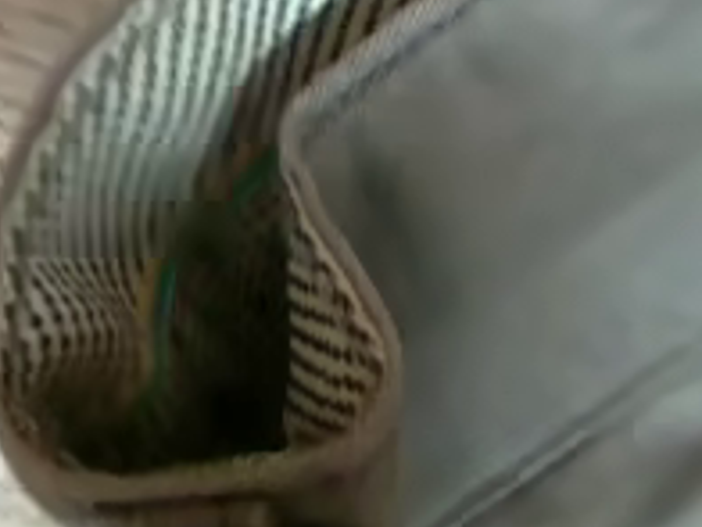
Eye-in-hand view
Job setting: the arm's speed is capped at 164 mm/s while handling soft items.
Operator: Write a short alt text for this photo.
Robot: Open fabric item with striped lining
Operator: If you measured straight from the surface at (535, 449) to the striped inner waistband near (220, 285) with a ruler, what would you get? [cm] Digits only.
Robot: 3.8
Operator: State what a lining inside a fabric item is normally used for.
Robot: It covers and finishes the inside of the item, helping to protect it from wear.
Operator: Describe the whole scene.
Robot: A blurry close-up shows a fabric item with a curved, open edge and a dark hollow inside. The inside surface has light and dark stripes, and the rim is brownish. Smooth grey material fills the right side, with a dark line or crease near the bottom right corner.
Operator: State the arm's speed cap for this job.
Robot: 164 mm/s
